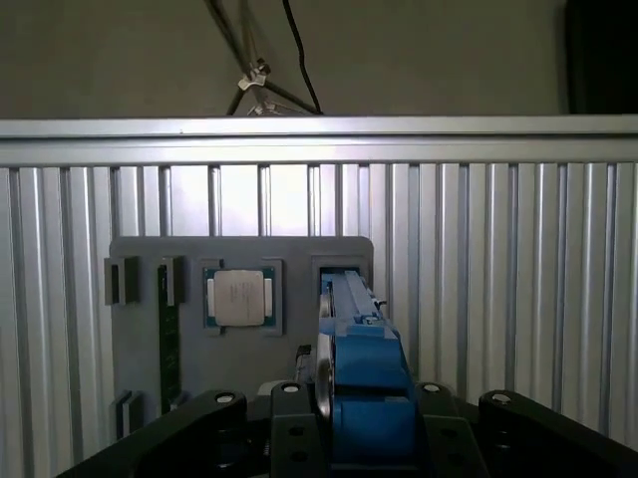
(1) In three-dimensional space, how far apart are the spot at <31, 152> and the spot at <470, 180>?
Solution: Approx. 34.7 cm
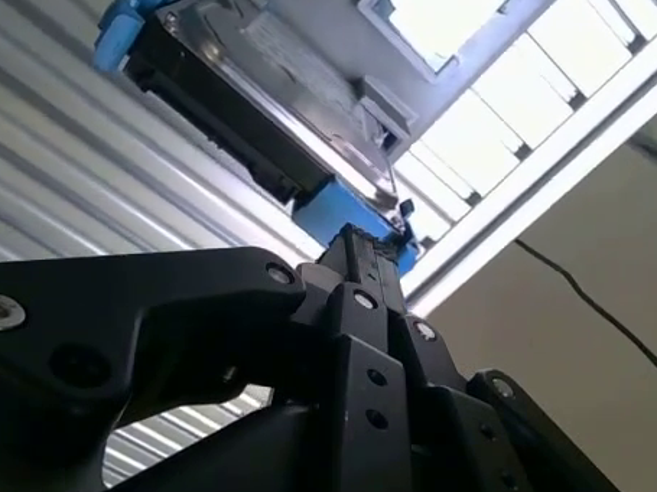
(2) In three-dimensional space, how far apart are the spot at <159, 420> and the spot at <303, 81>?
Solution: Approx. 32.4 cm
